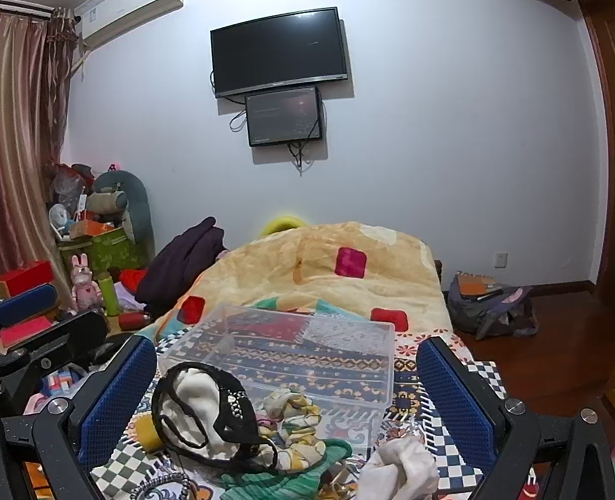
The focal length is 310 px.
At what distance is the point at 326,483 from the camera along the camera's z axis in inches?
8.62

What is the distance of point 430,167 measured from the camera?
60.68 inches

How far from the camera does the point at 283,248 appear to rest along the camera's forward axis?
3.033 feet

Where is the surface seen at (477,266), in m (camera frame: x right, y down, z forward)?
(1.023, 0.095, 1.657)

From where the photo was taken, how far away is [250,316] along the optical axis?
455 millimetres

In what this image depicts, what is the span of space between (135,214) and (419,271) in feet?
5.417

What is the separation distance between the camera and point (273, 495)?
0.614 feet

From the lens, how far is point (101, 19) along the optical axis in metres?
1.370

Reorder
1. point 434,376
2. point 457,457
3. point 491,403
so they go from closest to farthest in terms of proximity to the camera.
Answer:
point 491,403
point 434,376
point 457,457

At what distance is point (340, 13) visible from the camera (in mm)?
1344

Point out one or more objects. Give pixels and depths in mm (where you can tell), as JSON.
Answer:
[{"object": "floral cloth", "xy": [294, 411], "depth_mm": 251}, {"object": "empty clear plastic box", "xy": [294, 353]}, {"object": "white sock", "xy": [394, 479], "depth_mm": 203}, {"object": "black lace garment", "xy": [204, 403]}, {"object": "beaded bracelet", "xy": [161, 491]}]

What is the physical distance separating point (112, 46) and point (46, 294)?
235.4 cm

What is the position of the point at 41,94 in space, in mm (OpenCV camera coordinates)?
(-1825, -1114, 1351)

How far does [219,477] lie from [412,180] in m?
1.612

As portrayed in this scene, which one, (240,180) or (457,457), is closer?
(457,457)

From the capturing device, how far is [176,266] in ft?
3.207

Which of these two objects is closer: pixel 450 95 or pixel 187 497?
pixel 187 497

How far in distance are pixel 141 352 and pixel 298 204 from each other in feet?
5.404
